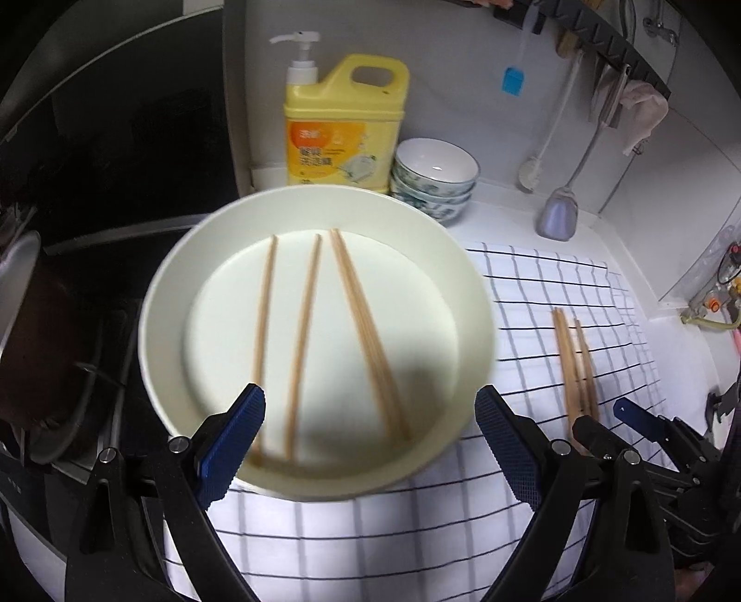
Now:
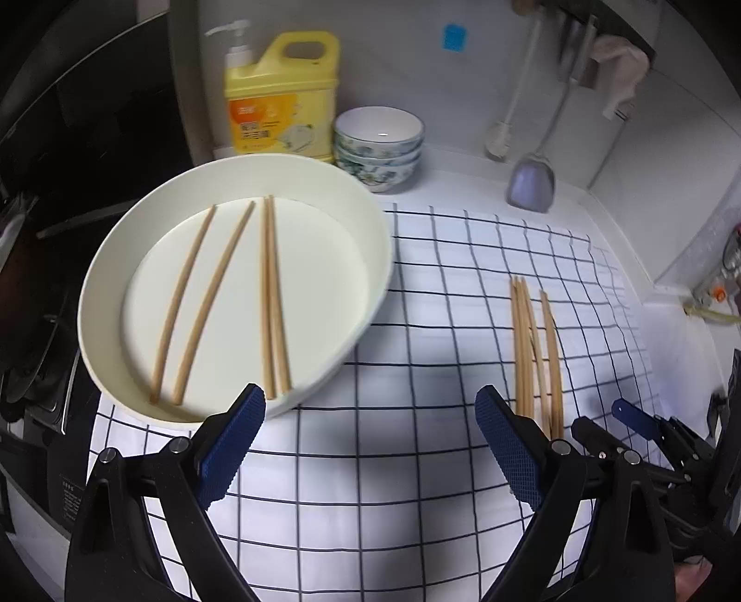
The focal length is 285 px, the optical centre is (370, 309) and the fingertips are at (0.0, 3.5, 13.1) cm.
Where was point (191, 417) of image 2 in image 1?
[310, 476]
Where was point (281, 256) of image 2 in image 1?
[367, 296]
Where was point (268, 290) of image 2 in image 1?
[364, 329]
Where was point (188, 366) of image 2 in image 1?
[294, 418]
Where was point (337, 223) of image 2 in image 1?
[411, 262]
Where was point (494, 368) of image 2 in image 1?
[549, 391]
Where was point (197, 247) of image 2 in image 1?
[269, 281]
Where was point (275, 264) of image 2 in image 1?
[363, 301]
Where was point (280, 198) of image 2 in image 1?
[347, 233]
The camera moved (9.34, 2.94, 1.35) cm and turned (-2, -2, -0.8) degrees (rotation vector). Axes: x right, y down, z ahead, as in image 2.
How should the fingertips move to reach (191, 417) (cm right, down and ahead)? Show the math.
Same point in image 1: (310, 476)
Lens distortion: too large to triangulate
Depth by eye ≈ 17.3 cm
Right of the camera ≈ -13.5 cm
Down from the camera ≈ 8.2 cm
Offset = (right, down, depth) - fingertips = (-13.5, 8.2, 17.3) - (0.0, 3.5, 13.1) = (-13.5, 4.7, 4.2) cm
Between the fingers? no
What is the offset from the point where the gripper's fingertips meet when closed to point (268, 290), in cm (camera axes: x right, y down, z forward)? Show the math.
Same point in image 1: (364, 329)
Lens distortion: small
Corrected for the turn = (364, 329) rotated by (2, 2, 0.8) degrees = (374, 319)
Shift in x = 374 - 268 = 106 px
Pixels from centre = 374 - 370 = 4 px
Depth = (focal length · move right - pixels from centre · move ahead) / shift = (285 · 9.34 - 4 · 1.35) / 106 = (2661.9 - 5.4) / 106 = 2656.5 / 106 = 25.1 cm
Right of the camera ≈ -9.4 cm
Down from the camera ≈ -1.8 cm
Offset = (right, down, depth) - fingertips = (-9.4, -1.8, 25.1) - (0.0, 3.5, 13.1) = (-9.4, -5.3, 12.0) cm
Between the fingers? no
